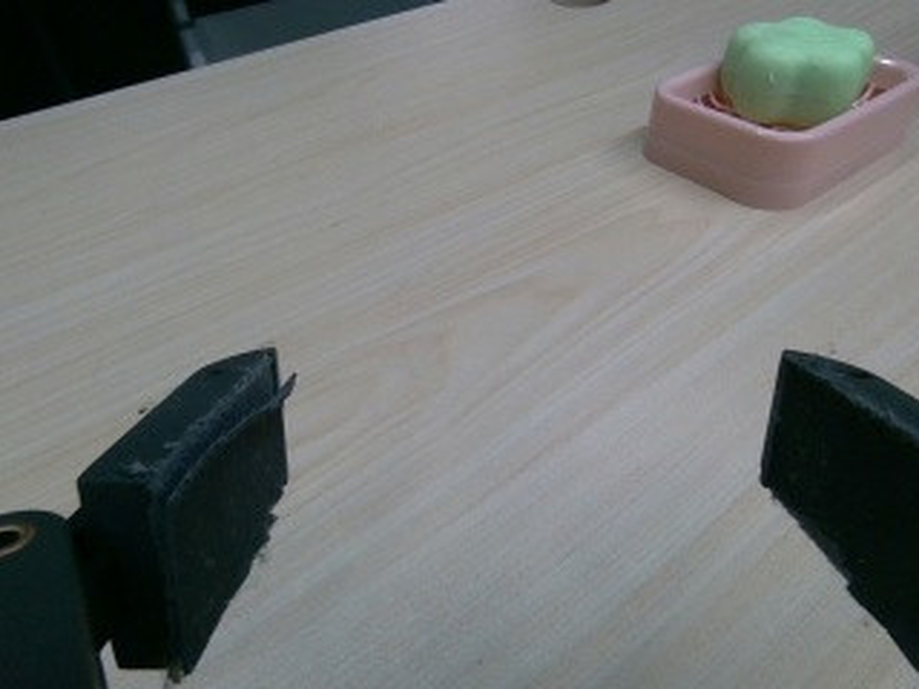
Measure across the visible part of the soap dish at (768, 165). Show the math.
Real size ≈ 12.7 cm
Edges: (647, 139), (905, 131)
Size in the image = √((905 − 647)² + (139 − 131)²) = 258 px
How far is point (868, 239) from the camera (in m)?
0.262
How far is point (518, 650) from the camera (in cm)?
15.2
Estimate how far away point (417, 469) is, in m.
0.191
